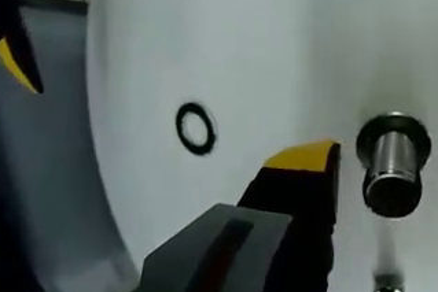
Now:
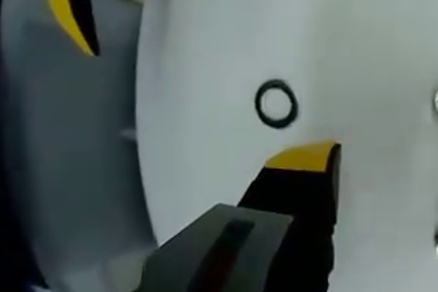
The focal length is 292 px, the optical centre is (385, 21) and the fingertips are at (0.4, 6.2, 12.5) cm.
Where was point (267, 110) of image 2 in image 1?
[188, 135]
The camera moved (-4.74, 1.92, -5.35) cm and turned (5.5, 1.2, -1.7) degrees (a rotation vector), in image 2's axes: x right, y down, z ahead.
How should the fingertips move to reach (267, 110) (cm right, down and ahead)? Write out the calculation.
In image 1: (188, 135)
Lens distortion: too large to triangulate
Depth by eye ≈ 19.2 cm
Right of the camera ≈ -8.5 cm
Down from the camera ≈ 6.4 cm
Offset = (right, down, depth) − fingertips = (-8.5, 6.4, 19.2) − (0.4, 6.2, 12.5) = (-8.9, 0.2, 6.7) cm
Between the fingers? no
